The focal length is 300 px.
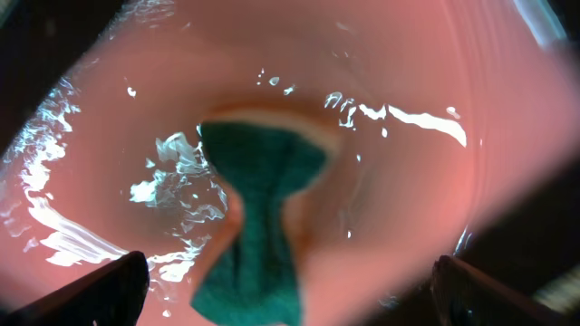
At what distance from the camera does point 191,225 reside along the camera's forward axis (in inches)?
5.28

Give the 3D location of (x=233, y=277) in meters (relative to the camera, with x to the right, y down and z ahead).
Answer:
(-0.024, 0.047, 0.122)

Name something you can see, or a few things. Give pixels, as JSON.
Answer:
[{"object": "pinched green sponge", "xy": [263, 225]}]

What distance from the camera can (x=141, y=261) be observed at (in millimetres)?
92

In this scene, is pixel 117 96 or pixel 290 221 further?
pixel 290 221

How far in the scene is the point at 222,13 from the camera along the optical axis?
0.345 feet

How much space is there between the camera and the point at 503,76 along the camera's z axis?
4.59 inches

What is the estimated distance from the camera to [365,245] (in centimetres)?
14.2

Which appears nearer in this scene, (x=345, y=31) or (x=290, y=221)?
(x=345, y=31)

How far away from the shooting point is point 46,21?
0.08 metres

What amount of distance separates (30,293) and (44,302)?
4.47 inches

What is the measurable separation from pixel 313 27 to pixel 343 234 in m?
0.09

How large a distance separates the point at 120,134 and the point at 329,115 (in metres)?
0.09

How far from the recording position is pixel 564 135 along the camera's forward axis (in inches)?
4.93

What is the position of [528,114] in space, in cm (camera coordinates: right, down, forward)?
(10.0, -2.1, 12.2)

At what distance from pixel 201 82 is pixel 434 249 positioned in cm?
13.1

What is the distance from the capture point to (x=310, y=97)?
117mm
